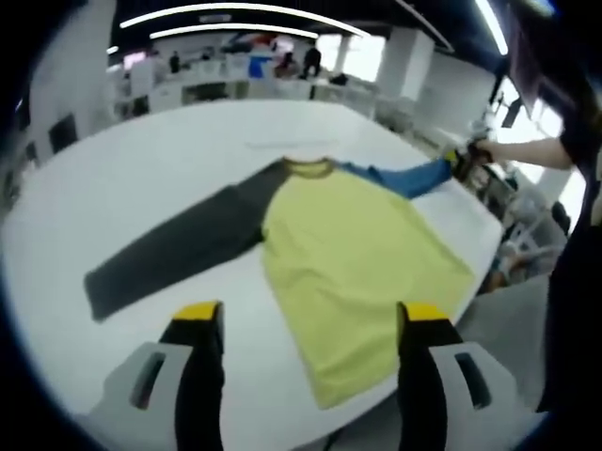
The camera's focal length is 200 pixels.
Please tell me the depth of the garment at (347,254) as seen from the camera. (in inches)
11.5
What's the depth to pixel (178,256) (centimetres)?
23.1
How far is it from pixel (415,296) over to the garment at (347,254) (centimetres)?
12.8
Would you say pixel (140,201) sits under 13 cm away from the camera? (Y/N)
N
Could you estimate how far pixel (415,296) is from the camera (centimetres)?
25.7
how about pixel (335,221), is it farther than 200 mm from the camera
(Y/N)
Y
